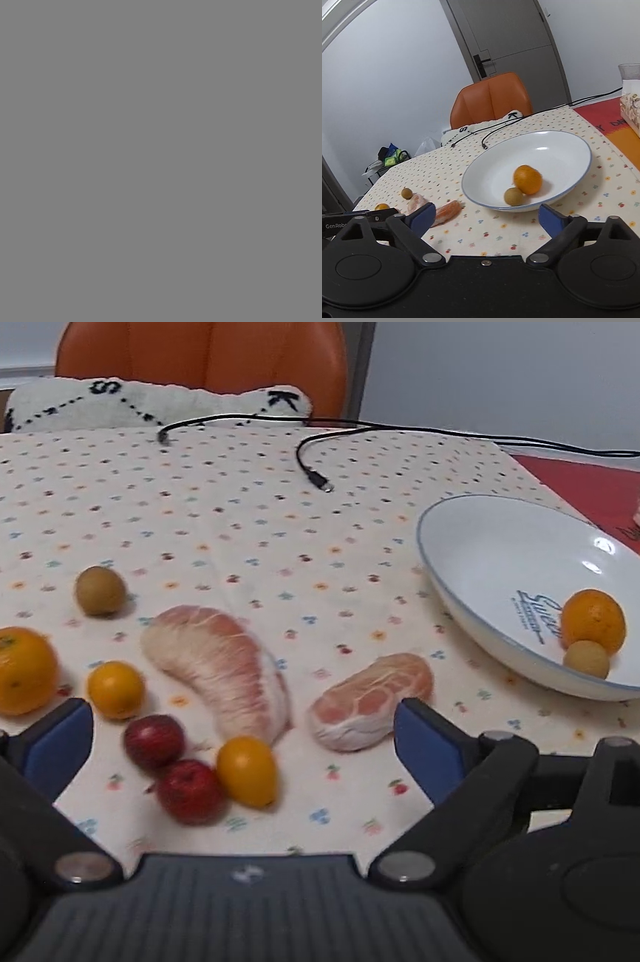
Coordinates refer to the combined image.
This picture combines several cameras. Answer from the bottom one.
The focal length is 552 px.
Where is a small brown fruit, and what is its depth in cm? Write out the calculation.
Position in the image: (99, 590)
Endpoints: (74, 592), (128, 592)
Apparent span = 128 - 74 = 54 px
Physical span ≈ 2.9 cm
Depth = focal length · physical span / apparent span = 552 · 2.9 / 54 = 29.6 cm
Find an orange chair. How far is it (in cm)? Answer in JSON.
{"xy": [198, 342], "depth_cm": 87.8}
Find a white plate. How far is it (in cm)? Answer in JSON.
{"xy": [495, 540], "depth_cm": 37.1}
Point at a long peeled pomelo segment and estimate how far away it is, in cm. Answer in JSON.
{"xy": [218, 665], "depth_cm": 24.3}
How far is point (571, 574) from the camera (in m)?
0.358
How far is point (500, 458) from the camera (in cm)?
58.1
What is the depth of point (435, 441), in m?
0.590
